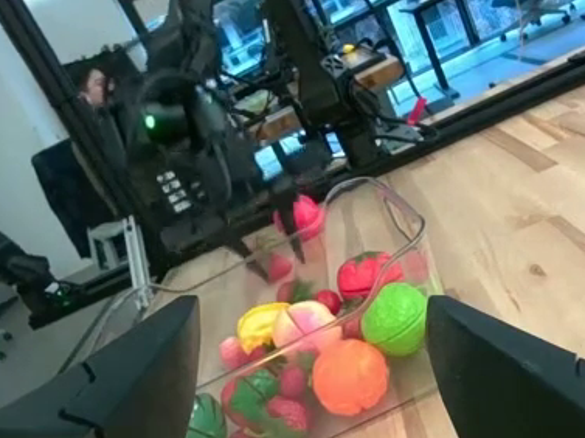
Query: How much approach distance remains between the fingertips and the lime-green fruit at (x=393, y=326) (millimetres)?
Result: 168 millimetres
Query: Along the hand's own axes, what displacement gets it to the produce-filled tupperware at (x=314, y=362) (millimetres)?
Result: right 11 millimetres, then down 126 millimetres, then forward 163 millimetres
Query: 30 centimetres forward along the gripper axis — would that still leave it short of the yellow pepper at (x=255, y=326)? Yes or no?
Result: no
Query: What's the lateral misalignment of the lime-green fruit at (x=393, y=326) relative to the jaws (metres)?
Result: right 0.058 metres
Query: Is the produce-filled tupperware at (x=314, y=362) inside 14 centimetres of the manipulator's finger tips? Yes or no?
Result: no
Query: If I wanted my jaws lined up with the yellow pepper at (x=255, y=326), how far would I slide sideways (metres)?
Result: left 0.027 metres
